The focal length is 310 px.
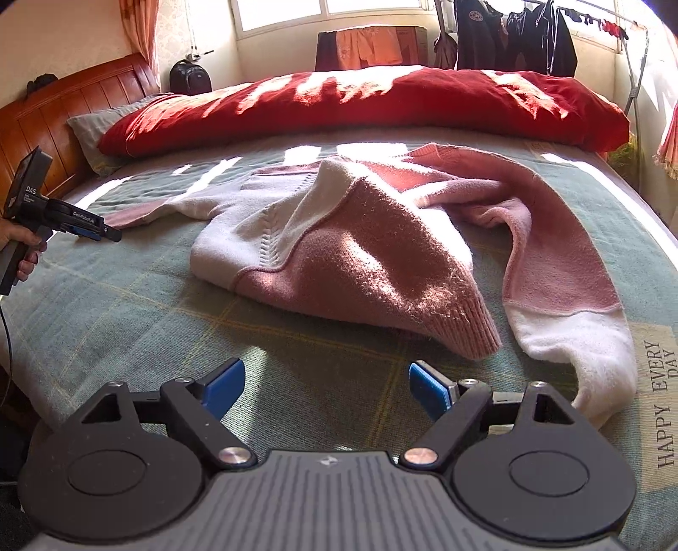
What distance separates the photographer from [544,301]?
0.227 meters

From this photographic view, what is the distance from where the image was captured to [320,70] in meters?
1.600

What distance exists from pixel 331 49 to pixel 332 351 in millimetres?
1963

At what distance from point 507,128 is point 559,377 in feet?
2.177

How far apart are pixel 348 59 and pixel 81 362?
1941 millimetres

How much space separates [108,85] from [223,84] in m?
1.185

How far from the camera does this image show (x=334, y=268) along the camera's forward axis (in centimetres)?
22.1

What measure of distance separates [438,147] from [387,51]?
4.933 ft

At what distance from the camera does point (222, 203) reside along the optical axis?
427 mm

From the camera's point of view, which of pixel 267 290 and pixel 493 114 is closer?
pixel 267 290

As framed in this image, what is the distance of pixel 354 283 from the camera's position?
0.693 feet

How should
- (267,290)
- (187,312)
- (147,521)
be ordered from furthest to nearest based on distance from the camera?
(187,312) → (267,290) → (147,521)

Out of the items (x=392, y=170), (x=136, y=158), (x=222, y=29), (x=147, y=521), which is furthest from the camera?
(x=222, y=29)

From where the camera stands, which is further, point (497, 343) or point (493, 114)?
point (493, 114)

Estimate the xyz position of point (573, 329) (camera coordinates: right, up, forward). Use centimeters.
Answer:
(18.8, -2.9, 18.7)

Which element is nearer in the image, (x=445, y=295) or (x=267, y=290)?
(x=445, y=295)

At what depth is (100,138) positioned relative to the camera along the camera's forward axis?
1.006 m

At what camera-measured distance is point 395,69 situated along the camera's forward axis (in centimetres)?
75.7

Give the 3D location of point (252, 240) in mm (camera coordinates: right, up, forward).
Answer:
(-82, 55, 338)

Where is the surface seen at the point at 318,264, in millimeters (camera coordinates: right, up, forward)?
(-7, 20, 230)

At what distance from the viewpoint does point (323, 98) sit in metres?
0.694

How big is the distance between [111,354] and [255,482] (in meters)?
0.296

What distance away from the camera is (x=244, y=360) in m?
0.236
